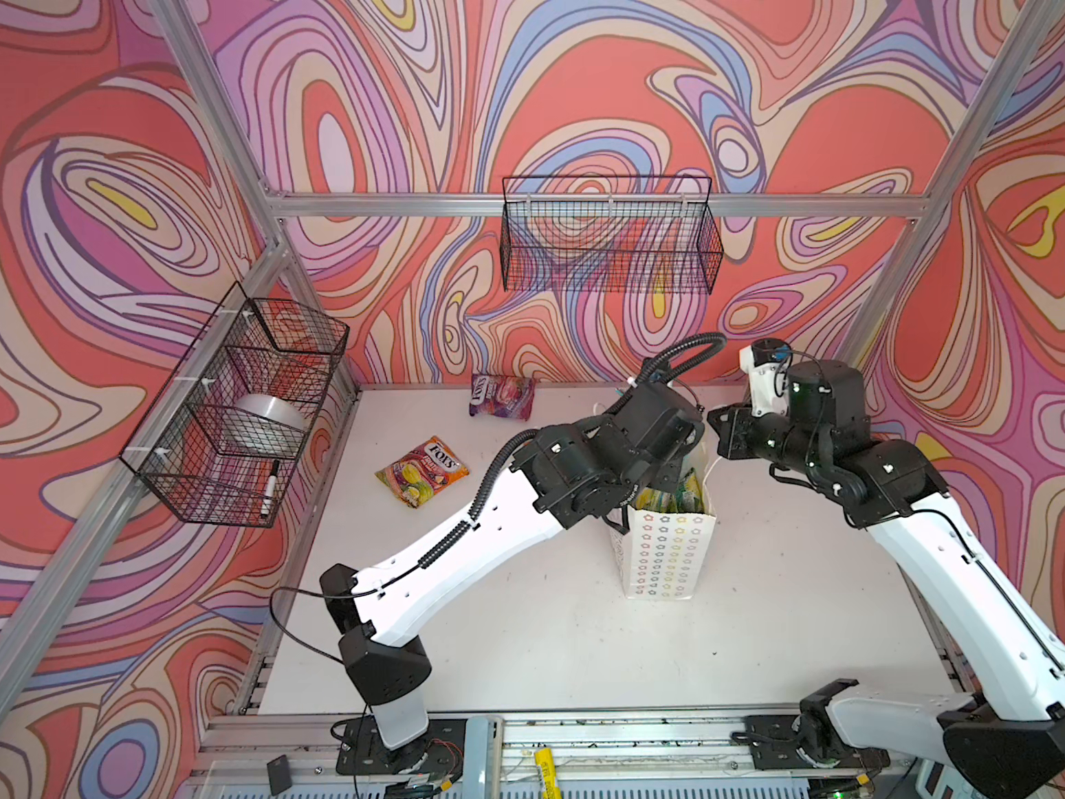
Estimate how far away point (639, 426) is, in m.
0.46
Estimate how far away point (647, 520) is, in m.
0.71
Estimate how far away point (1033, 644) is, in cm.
40.0
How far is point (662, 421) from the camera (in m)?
0.45
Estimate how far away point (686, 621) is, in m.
0.87
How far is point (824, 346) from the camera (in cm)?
121.3
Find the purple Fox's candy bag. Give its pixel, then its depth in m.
(516, 400), 1.175 m
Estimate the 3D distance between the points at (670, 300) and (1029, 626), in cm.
85.7
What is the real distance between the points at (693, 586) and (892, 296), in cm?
74.9
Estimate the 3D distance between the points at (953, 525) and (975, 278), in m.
0.64
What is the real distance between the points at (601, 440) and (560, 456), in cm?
5.8
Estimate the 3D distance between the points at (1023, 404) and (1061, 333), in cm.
10.8
